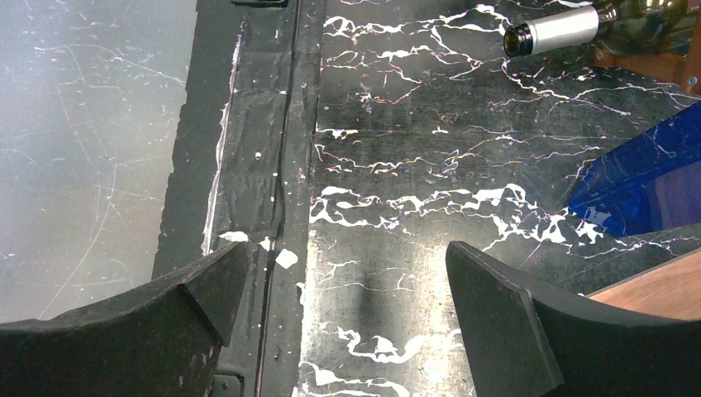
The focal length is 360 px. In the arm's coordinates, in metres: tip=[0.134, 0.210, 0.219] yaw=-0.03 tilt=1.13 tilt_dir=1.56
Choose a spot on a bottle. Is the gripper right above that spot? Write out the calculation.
Bottle: pixel (631, 26)
Going straight down, the gripper lands at: (357, 275)
Offset right in the image ≈ 0.231 m
Offset up in the image ≈ 0.192 m
Image right, in the arm's axes = (cos(yaw), sin(yaw)) = (cos(-0.03), sin(-0.03)) = (1.000, -0.030)
Image up, in the arm's axes = (-sin(yaw), cos(yaw)) = (0.030, 1.000)
Move = offset right * image right + offset up * image up = 0.231 * (1.000, -0.030) + 0.192 * (0.030, 1.000) = (0.237, 0.185) m
New position = tip + move = (0.134, 0.210) + (0.237, 0.185) = (0.371, 0.395) m
Distance to move = sqrt(0.237^2 + 0.185^2) = 0.301 m
Lined up (within 0.02 m)? 0.301 >= 0.02, so no
